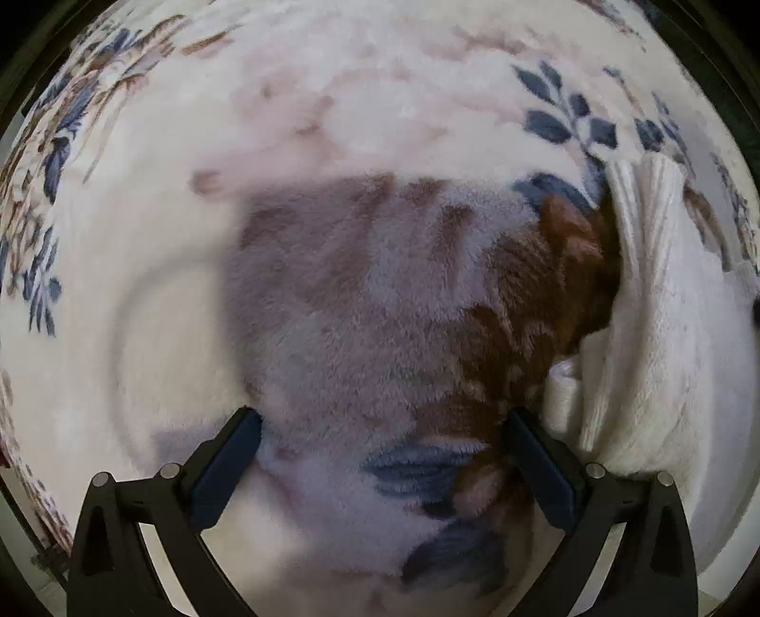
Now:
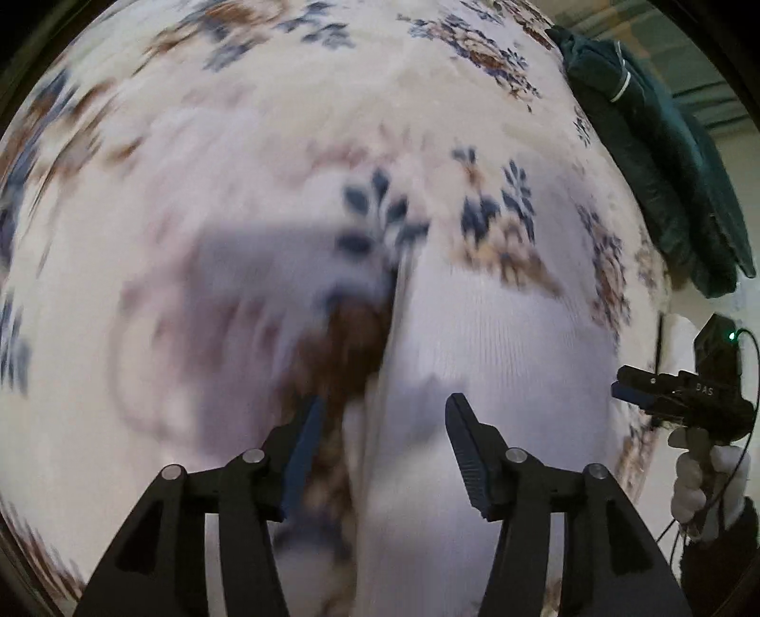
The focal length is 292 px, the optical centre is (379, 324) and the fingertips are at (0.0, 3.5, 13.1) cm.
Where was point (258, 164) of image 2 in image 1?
[398, 35]
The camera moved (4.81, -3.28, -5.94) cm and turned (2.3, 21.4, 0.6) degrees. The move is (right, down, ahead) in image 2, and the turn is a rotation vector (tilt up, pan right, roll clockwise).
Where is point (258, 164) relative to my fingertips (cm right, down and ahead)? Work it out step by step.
Match in image 1: (398, 35)
Lens distortion: too large to triangulate
Depth ≈ 14.2 cm
Right of the camera ≈ -7.1 cm
Down from the camera ≈ -9.4 cm
From the fingertips = (right, down, depth) − fingertips = (-7.1, -9.4, 14.2) − (0.0, 3.5, 13.1) = (-7.1, -12.9, 1.1) cm
Between the fingers? no
